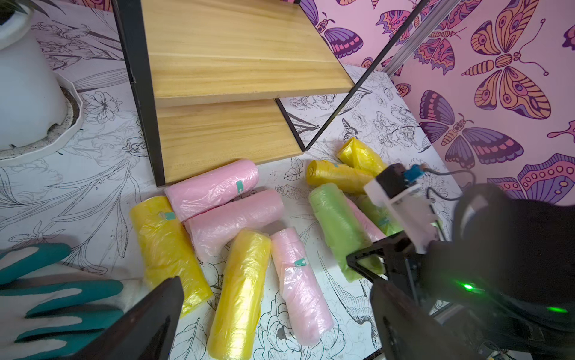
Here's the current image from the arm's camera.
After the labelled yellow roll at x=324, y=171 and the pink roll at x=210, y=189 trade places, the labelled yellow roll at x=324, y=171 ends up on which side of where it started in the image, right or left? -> left
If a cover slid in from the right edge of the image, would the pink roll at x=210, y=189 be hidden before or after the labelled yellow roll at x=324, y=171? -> after
